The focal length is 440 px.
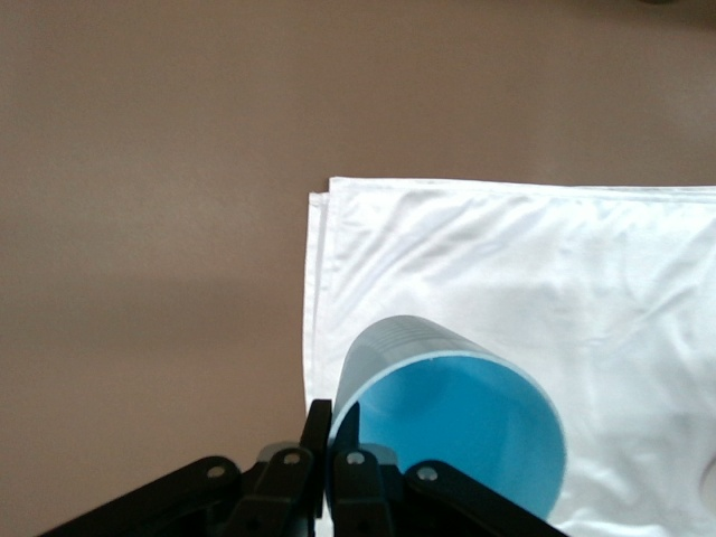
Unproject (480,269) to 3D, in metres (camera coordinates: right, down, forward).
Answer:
(0.115, -0.004, 0.419)

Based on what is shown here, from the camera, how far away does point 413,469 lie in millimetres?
112

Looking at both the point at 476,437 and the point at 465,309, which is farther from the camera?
the point at 465,309

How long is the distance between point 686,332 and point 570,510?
219mm

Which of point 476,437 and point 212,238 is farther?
point 212,238

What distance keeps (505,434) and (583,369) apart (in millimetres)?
318

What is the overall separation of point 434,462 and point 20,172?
46.0 cm

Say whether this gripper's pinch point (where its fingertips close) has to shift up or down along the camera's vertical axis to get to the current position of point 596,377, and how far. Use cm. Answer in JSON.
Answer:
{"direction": "down", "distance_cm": 4.3}

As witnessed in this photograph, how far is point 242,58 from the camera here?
1.293 ft

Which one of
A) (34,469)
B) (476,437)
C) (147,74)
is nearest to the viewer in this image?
(476,437)

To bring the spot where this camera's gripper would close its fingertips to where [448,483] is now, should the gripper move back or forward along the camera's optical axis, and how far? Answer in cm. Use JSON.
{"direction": "back", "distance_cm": 5.9}

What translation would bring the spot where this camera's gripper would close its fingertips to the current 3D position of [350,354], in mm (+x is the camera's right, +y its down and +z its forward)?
(6, -26, 29)

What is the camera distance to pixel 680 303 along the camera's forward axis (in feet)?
1.41

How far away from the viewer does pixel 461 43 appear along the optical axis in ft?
1.31

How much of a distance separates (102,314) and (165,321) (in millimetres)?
60

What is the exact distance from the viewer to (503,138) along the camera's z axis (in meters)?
0.41

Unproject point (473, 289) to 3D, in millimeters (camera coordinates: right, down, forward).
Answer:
(109, 15, 421)

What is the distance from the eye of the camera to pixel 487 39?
0.40 m

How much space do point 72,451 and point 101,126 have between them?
315 mm

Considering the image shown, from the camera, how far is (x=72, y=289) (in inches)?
16.09

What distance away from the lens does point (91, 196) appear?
0.40 metres

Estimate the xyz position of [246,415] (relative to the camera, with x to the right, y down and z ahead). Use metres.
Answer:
(-0.113, 0.141, 0.427)

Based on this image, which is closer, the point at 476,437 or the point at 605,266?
the point at 476,437

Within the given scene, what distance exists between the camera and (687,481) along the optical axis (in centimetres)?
45.1

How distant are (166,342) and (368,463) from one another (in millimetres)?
357

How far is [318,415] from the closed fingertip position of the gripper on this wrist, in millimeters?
22

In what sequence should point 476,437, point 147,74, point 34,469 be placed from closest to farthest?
point 476,437 → point 147,74 → point 34,469
